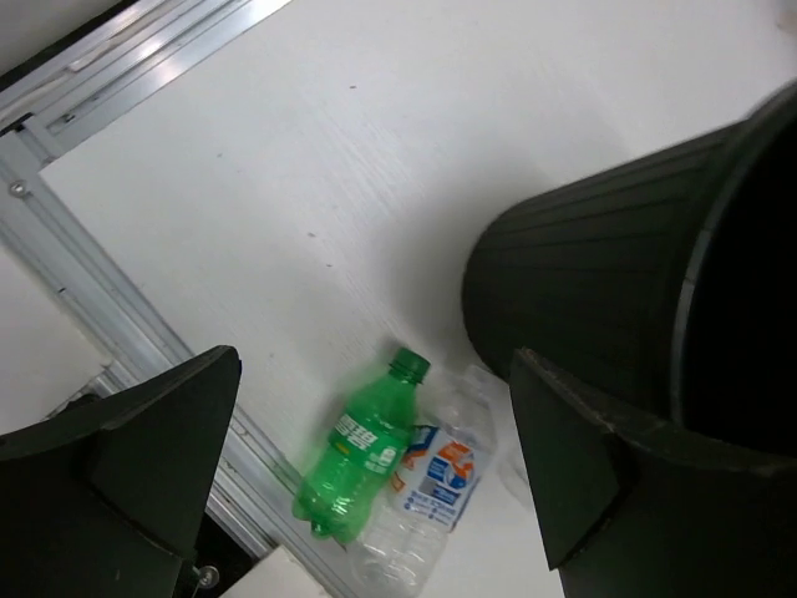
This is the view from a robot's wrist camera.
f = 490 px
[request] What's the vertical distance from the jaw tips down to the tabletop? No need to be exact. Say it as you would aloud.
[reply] twenty-seven centimetres
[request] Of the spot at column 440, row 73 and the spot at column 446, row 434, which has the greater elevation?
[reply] the spot at column 446, row 434
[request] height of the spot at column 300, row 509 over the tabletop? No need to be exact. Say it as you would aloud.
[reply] four centimetres
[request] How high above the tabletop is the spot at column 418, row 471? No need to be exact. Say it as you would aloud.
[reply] six centimetres
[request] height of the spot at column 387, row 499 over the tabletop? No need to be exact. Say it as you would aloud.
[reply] five centimetres
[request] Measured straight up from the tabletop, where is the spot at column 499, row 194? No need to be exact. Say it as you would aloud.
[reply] zero centimetres
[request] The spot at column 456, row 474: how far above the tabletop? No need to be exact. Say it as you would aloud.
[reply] six centimetres
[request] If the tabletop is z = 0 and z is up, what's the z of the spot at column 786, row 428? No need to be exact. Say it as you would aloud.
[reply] nineteen centimetres
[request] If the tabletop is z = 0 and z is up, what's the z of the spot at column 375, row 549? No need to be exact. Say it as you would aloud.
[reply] five centimetres
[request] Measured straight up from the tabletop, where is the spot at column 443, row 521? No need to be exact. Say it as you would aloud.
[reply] six centimetres
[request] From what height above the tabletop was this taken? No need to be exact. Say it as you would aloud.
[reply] forty-one centimetres
